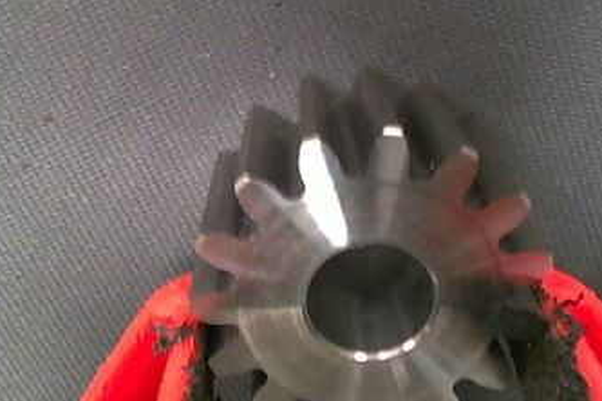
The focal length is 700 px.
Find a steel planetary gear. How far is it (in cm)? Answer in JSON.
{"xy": [366, 324], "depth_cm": 7.8}
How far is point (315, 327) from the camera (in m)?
0.078
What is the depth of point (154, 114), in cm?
9.8
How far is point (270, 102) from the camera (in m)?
0.098
